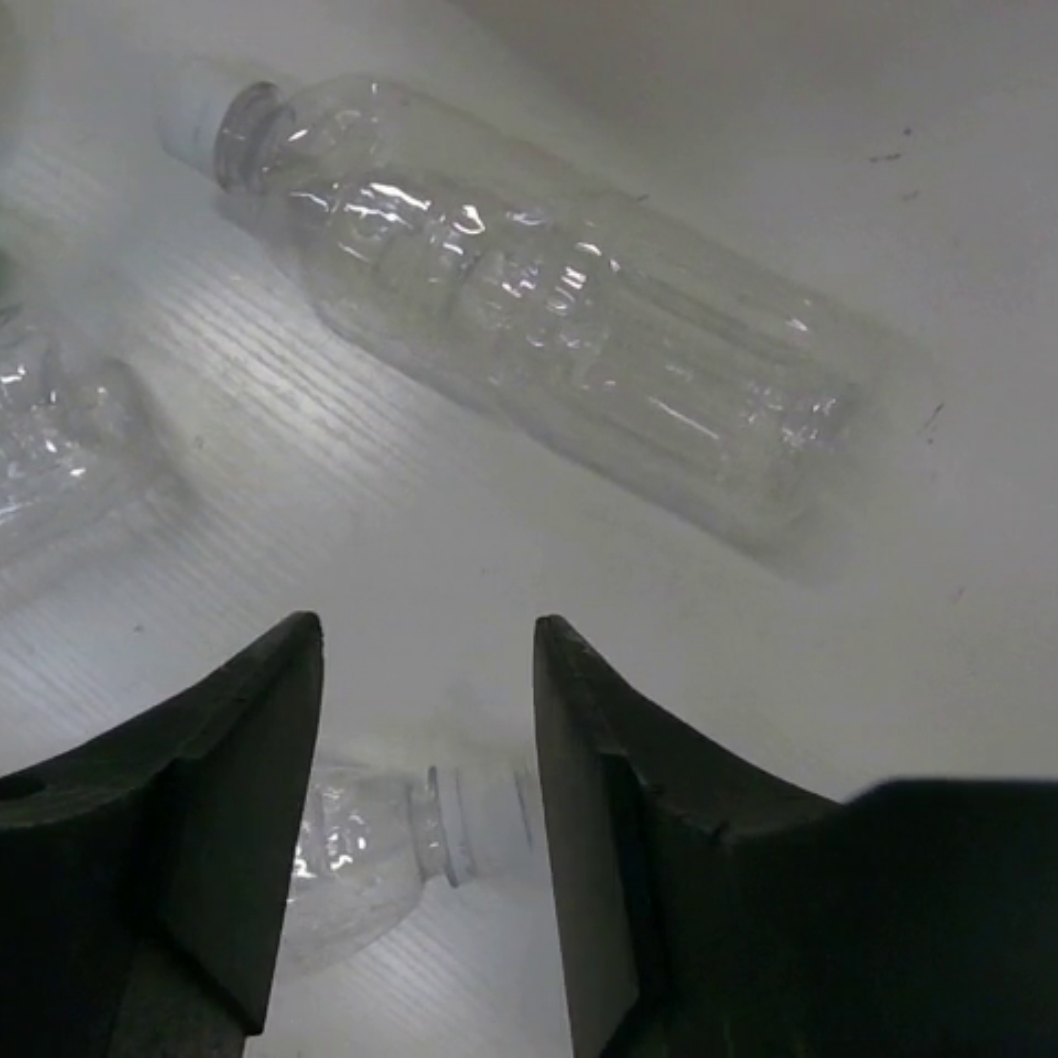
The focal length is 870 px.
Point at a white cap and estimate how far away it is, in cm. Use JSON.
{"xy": [197, 93], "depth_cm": 23.9}
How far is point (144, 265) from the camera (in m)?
0.280
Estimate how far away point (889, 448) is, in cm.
27.0
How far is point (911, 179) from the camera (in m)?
0.274
